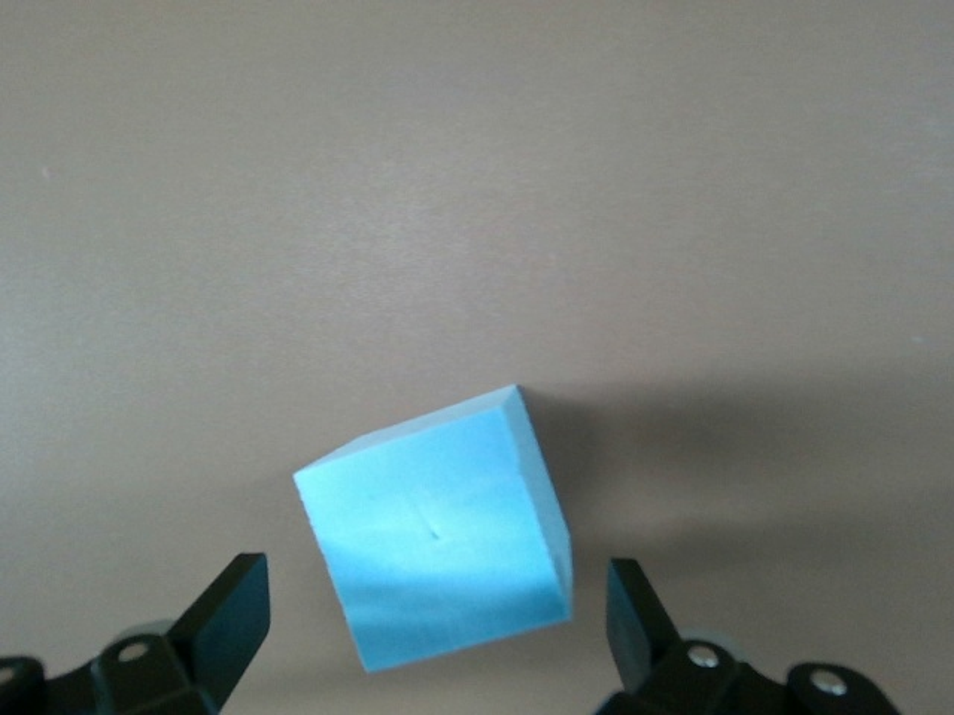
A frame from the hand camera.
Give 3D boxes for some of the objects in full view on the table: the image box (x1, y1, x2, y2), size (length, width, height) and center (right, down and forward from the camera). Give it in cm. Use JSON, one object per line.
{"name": "light blue cube", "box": [294, 386, 572, 670], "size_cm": [6.3, 6.0, 6.4], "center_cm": [-0.8, 4.6, 18.3]}

